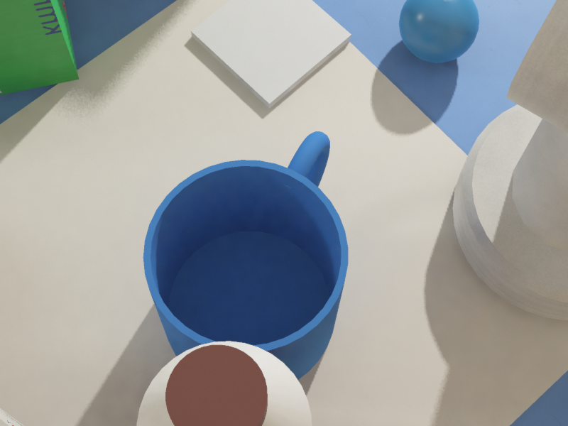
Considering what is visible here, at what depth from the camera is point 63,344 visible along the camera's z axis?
0.48 m

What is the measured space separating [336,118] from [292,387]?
0.729 feet

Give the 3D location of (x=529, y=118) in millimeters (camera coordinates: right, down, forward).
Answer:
(123, -47, 487)

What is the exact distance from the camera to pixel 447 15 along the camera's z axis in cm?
50.4

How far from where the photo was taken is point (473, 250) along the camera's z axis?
476 millimetres

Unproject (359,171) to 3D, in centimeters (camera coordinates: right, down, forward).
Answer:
(4.0, -2.2, 51.3)

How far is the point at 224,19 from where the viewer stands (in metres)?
0.54

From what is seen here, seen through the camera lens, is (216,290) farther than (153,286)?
Yes

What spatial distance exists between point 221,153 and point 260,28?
7.7cm

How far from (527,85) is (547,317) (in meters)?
0.17

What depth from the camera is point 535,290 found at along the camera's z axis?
1.498 feet

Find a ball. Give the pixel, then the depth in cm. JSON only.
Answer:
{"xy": [439, 28], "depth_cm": 50.6}

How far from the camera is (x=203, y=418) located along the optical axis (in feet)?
0.93

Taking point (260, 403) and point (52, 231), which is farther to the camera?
point (52, 231)

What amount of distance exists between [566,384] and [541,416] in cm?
2.1

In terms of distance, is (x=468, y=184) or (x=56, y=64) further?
(x=56, y=64)

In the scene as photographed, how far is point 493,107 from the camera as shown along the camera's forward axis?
53.1 cm

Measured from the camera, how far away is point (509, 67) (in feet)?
1.77
